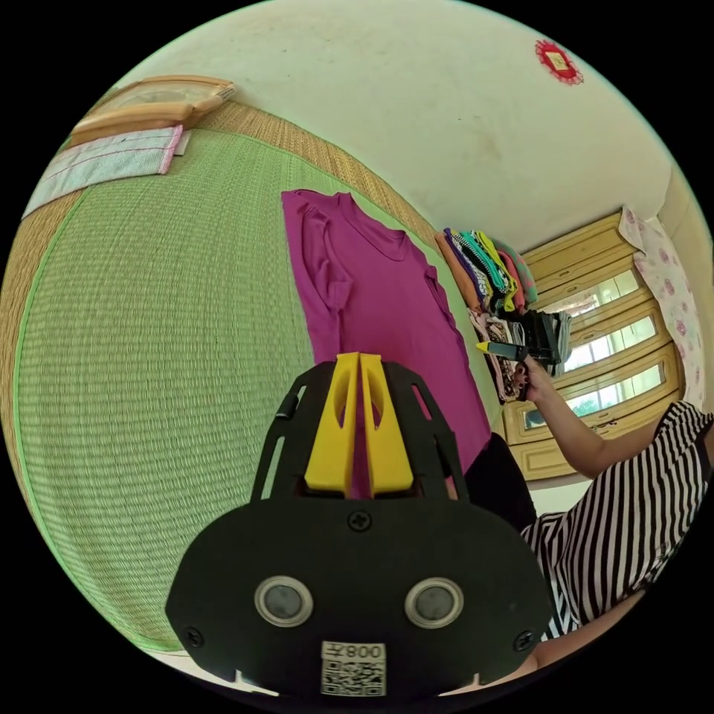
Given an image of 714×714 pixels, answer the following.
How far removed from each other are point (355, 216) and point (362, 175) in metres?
0.45

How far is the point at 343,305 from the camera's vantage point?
35.3cm

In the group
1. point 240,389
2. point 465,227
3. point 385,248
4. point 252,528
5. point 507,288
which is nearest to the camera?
point 252,528

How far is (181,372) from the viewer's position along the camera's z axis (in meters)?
0.18

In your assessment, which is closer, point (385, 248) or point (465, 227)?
point (385, 248)

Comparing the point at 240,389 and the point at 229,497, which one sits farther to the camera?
the point at 240,389

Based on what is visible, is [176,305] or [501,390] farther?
[501,390]

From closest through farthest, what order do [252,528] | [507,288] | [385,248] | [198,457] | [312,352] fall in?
1. [252,528]
2. [198,457]
3. [312,352]
4. [385,248]
5. [507,288]

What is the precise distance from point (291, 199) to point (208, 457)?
0.48 meters

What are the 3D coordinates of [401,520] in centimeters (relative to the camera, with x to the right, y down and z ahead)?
(1.2, 4.4, 4.7)

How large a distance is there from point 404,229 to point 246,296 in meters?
0.84

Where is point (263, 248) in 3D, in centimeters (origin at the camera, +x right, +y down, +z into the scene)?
(-16.0, -18.9, 30.0)

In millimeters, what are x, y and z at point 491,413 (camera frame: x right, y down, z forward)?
(656, 255, 894)

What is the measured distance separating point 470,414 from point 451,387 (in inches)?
6.34

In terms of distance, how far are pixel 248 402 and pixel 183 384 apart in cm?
8.0

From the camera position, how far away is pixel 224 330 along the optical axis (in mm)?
229

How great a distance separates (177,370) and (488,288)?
1.39 m

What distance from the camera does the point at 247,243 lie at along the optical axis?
28.0 centimetres

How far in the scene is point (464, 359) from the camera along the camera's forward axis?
0.77m

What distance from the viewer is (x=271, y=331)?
0.909 ft

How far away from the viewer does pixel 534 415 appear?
1.77 metres

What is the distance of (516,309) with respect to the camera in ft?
4.76

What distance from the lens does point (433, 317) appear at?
0.69 metres
